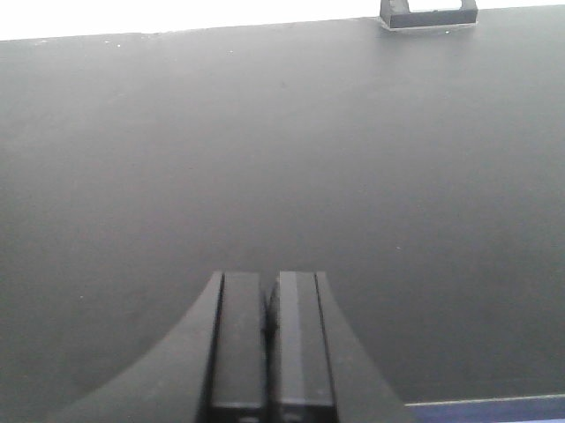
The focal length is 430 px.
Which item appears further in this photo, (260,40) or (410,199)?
(260,40)

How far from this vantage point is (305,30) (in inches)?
31.12

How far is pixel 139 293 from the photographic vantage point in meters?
0.300

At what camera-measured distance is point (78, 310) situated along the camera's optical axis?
11.43 inches

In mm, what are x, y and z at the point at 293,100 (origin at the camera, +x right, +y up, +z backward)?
(27, 116, -547)

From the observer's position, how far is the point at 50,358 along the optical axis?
27.2cm

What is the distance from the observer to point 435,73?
586 mm

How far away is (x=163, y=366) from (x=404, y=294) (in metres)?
0.237

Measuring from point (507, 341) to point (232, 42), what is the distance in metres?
0.655

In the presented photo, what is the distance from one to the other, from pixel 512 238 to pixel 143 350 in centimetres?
27.1

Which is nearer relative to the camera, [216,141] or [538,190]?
[538,190]

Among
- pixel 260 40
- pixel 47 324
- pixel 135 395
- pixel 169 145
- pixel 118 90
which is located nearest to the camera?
pixel 135 395

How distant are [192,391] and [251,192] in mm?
326

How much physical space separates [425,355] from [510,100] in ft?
1.259

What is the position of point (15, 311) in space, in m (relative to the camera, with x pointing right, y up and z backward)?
(-0.173, -0.081, -0.296)

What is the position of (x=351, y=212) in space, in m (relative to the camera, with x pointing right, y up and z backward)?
(0.064, -0.017, -0.353)

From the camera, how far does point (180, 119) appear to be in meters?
0.518

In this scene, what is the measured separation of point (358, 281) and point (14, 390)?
222 mm

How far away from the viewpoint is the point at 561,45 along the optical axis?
642mm

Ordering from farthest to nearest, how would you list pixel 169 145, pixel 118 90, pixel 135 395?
pixel 118 90
pixel 169 145
pixel 135 395

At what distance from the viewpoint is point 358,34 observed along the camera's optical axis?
74.8 centimetres

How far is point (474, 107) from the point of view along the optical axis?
497 millimetres
